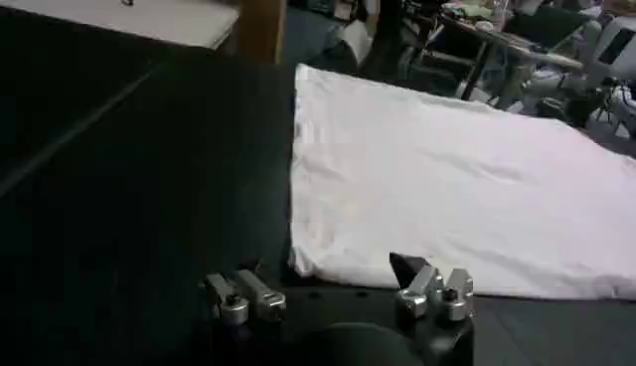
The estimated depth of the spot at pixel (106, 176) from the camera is 0.303 m.
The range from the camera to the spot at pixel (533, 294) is 0.294 m.
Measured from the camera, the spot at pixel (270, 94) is 0.547 m away.
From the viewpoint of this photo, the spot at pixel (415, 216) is 0.356 m away.
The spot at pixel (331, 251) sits 0.281 m from the camera.
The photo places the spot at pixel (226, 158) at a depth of 0.375 m.
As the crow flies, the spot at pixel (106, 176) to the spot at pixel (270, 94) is 0.306 m.
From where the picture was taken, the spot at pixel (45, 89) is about 0.398 m away.
